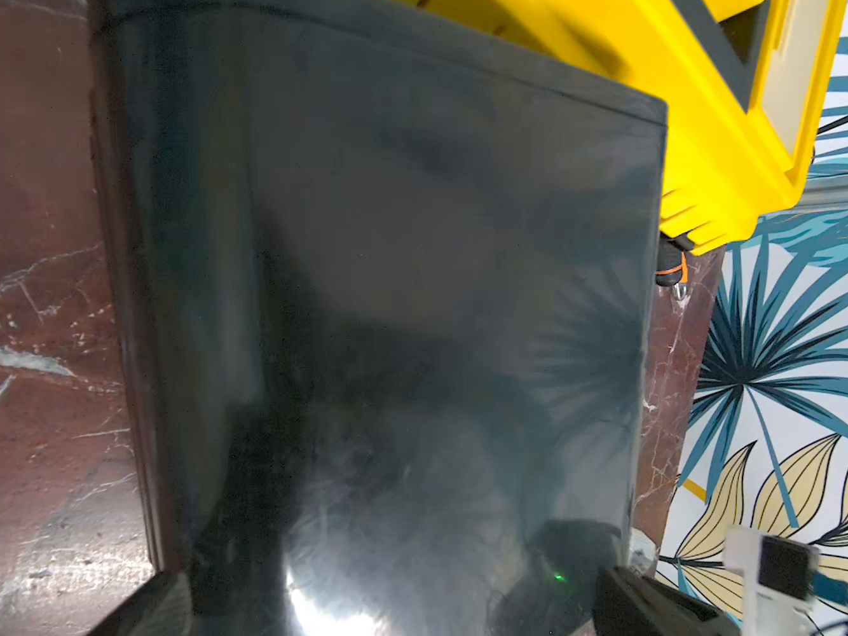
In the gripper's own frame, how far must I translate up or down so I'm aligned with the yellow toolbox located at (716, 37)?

Up 116 millimetres

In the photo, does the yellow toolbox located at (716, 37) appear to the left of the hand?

No

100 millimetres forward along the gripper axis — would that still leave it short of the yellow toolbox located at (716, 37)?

Yes

